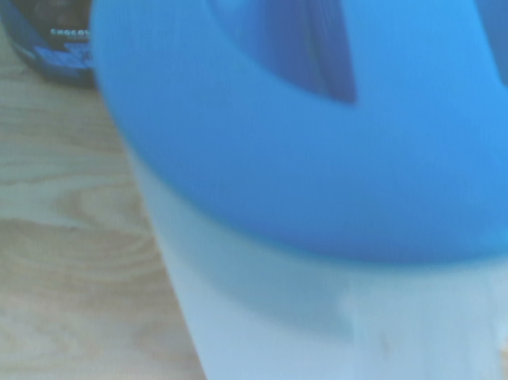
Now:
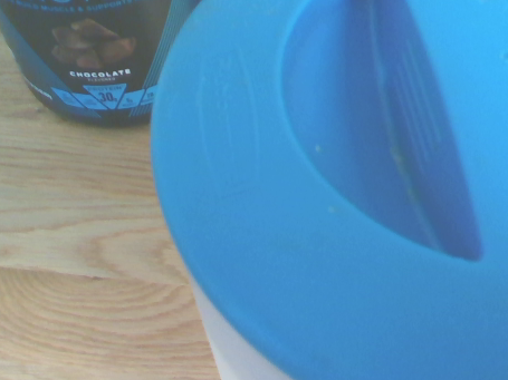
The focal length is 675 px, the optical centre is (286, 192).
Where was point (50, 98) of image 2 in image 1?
[33, 57]
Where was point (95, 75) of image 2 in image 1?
[75, 33]
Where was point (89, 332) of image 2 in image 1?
[67, 279]
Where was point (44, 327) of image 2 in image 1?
[23, 273]
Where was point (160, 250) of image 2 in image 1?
[135, 203]
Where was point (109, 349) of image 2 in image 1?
[85, 294]
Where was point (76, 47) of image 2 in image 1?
[56, 5]
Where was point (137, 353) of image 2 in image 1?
[112, 299]
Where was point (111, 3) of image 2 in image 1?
out of view
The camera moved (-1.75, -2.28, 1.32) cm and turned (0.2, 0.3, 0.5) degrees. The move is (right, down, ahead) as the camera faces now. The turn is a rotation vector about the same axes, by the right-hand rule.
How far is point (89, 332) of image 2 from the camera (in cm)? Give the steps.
Same point in image 1: (67, 279)
Lens distortion: small
Without the rotation = (67, 279) rotated by (-0.2, -0.3, -0.5) degrees = (64, 283)
Parallax in y = 283 - 332 = -49 px
Pixels from centre = 283 - 192 = 91 px
Depth = (focal length · move down - pixels from centre · move ahead) / parallax = (675 · (-2.28) - 91 · 1.32) / (-49) = (-1539 - 120.12) / (-49) = -1659.12 / (-49) = 33.9 cm
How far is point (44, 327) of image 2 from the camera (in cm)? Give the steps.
Same point in image 1: (23, 273)
Lens distortion: small
Without the rotation = (23, 273) rotated by (-0.2, -0.3, -0.5) degrees = (20, 278)
Parallax in y = 278 - 327 = -49 px
Pixels from centre = 278 - 192 = 86 px
Depth = (focal length · move down - pixels from centre · move ahead) / parallax = (675 · (-2.28) - 86 · 1.32) / (-49) = (-1539 - 113.52) / (-49) = -1652.52 / (-49) = 33.7 cm
